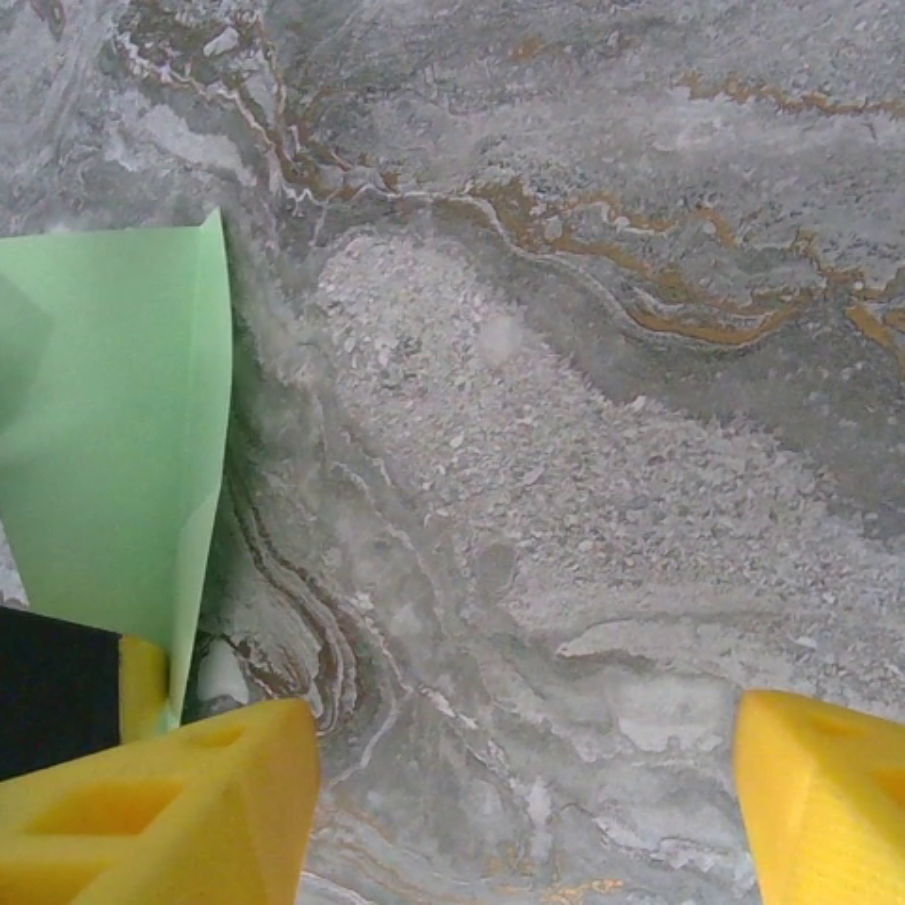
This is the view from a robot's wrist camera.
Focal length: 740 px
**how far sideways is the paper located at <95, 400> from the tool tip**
The left/right displacement of the paper located at <95, 400> relative to the tool tip is 14.6 centimeters left.

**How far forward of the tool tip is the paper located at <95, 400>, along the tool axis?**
Along where the gripper points, the separation between its tips and the paper located at <95, 400> is 16.5 centimeters.

